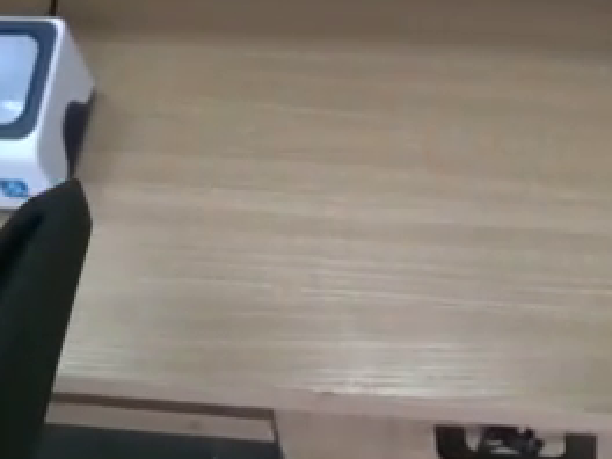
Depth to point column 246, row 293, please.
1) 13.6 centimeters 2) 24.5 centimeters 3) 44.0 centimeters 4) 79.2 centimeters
3
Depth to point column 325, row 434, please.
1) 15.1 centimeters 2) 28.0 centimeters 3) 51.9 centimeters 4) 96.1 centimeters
3
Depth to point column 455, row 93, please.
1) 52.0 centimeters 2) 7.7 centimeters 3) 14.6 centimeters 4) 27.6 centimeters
1
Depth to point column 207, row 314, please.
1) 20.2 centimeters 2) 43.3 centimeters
2
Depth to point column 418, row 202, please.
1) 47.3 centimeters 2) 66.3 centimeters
1
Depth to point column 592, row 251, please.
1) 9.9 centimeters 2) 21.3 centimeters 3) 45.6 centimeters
3
